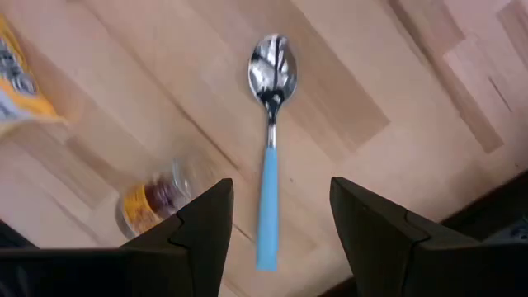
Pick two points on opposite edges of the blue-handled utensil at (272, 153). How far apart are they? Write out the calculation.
Physical size ~ 15.9 cm
Edges: (272, 35), (272, 270)
Size in the image = 270 - 35 = 235 px
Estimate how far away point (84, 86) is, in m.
0.178
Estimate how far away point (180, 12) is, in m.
0.158
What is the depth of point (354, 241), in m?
0.095
